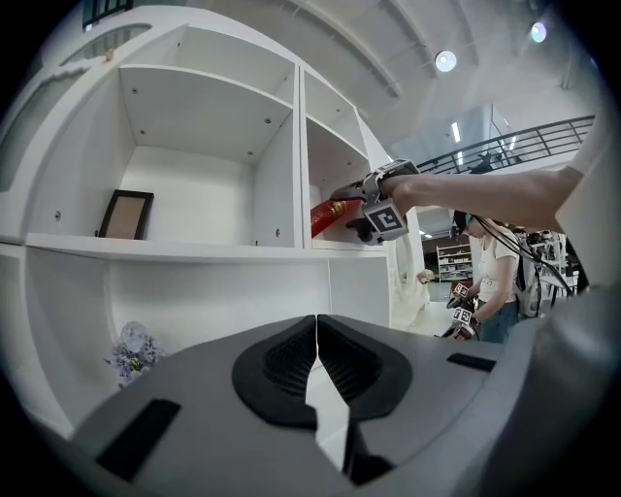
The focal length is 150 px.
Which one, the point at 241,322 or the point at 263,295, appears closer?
the point at 241,322

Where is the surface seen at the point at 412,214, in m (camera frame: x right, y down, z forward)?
(1.234, -0.395, 1.571)

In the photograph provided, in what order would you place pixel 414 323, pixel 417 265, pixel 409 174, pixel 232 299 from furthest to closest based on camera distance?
1. pixel 417 265
2. pixel 414 323
3. pixel 232 299
4. pixel 409 174

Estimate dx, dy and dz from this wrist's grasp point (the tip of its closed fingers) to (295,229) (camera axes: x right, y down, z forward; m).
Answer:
(-0.033, -0.078, 0.105)

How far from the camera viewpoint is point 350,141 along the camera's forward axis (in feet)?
1.547

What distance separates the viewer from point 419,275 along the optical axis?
3.988 ft

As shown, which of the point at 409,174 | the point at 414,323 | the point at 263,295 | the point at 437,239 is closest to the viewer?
the point at 409,174

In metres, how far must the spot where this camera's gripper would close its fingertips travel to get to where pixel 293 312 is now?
0.376

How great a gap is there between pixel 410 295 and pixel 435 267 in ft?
20.179

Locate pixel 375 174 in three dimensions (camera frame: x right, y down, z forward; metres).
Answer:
(0.116, -0.133, 0.243)

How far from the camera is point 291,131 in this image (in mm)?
242

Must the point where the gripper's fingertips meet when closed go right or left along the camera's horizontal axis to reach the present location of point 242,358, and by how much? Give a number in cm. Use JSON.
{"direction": "left", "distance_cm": 4.1}

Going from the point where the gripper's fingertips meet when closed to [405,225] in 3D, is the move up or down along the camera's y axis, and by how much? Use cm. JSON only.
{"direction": "up", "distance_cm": 8.5}

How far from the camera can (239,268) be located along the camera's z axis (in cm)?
36.4

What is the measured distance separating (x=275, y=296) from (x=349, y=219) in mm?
340

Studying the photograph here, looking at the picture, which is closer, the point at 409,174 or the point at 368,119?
the point at 409,174

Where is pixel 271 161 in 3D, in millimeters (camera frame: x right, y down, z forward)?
(-98, -201, 313)

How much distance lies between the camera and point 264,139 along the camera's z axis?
0.321 m

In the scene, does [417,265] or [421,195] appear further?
[417,265]

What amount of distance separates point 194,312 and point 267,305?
0.193 m

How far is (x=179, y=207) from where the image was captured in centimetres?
28.2

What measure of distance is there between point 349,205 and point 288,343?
38.0 cm

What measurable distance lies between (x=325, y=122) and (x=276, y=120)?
40.1cm

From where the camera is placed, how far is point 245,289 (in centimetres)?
36.6

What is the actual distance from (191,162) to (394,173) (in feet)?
1.626

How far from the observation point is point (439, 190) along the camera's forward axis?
0.561 feet

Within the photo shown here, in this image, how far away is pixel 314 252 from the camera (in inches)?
9.00
